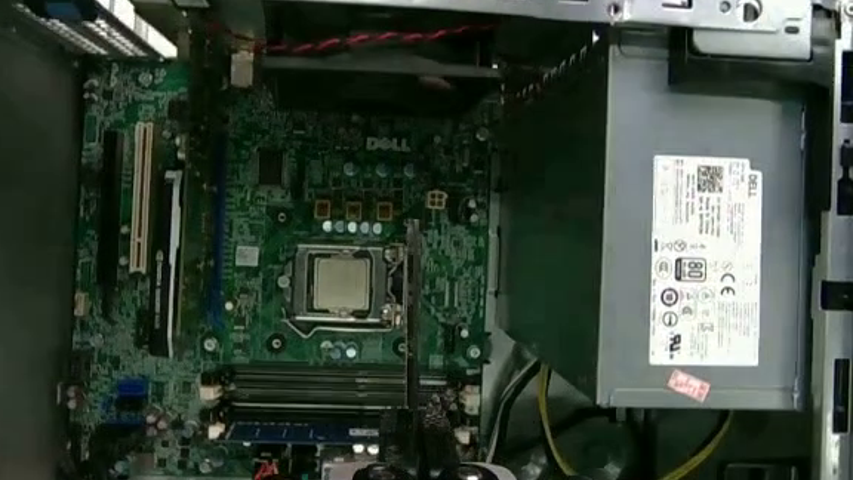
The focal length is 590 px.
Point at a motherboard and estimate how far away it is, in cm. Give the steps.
Position in the image: (249, 261)
Edge pixels: (77, 263), (487, 287)
Apparent size = √((487 − 77)² + (287 − 263)²) = 411 px
Physical size ≈ 24.4 cm
Distance from the camera = focal length × physical size / apparent size = 590 × 24.4 / 411 = 35.0 cm
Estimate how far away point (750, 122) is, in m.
0.22
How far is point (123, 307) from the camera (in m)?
0.34
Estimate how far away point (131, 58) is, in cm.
34.3
